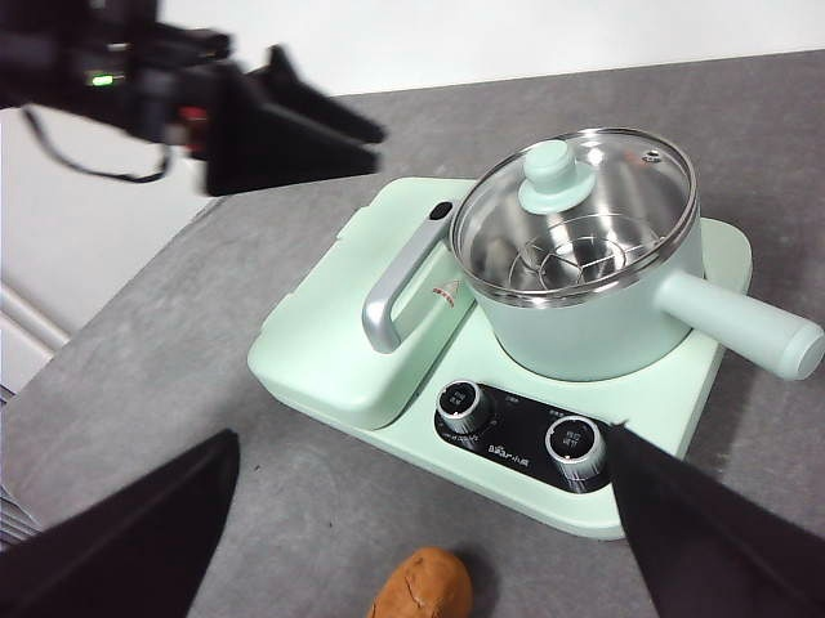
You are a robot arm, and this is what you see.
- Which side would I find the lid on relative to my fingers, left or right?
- Right
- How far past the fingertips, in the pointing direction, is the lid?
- 10.2 in
